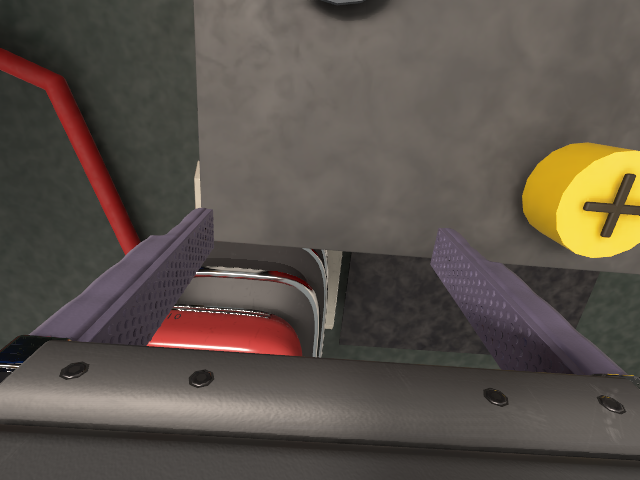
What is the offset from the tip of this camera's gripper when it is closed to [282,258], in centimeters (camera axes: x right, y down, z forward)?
(-8.1, 4.0, 52.7)

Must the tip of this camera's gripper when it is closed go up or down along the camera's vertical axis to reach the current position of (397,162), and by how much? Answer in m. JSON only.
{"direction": "up", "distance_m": 0.081}

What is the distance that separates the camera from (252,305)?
0.689 meters

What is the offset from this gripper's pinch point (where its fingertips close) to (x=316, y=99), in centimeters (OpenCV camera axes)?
(-0.7, -13.9, 14.7)

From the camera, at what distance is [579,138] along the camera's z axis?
0.371 metres

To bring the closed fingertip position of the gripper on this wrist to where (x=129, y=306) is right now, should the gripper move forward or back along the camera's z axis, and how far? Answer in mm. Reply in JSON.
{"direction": "back", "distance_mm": 97}

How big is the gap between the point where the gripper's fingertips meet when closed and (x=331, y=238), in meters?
0.203

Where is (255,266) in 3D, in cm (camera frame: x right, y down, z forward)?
(-12.9, 5.3, 71.1)

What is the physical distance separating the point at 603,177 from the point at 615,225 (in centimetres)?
4.4

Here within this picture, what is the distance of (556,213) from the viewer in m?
0.307

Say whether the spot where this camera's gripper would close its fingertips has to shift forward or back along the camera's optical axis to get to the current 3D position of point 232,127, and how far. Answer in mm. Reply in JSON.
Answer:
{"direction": "forward", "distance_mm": 156}

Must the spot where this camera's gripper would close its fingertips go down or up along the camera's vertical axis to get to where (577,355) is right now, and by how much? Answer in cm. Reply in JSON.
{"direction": "down", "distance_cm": 3.5}

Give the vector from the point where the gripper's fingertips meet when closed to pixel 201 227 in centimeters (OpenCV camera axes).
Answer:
(-6.3, -0.5, -2.9)

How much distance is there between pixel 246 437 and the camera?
0.061 metres

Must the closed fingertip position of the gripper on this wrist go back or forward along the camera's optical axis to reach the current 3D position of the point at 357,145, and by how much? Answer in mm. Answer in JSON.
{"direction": "forward", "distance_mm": 164}

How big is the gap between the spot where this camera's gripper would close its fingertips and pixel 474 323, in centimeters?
9.2

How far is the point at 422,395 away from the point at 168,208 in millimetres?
1397

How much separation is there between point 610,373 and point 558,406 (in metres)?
0.042

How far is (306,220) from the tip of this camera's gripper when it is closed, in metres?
0.196

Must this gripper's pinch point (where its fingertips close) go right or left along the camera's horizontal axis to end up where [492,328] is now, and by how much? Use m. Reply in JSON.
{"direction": "right", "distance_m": 0.065}
